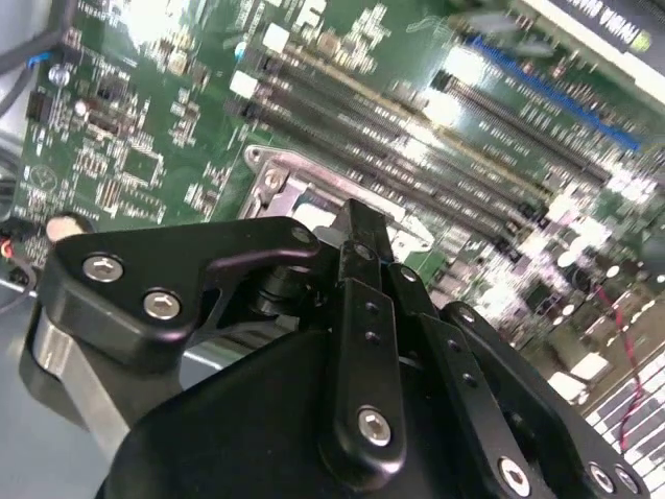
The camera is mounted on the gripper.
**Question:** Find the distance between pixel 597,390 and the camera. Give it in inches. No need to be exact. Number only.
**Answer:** 9

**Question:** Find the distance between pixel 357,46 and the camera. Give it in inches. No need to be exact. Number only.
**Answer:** 7

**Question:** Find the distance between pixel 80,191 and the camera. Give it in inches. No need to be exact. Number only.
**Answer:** 8

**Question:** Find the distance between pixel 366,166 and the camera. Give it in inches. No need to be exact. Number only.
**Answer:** 8

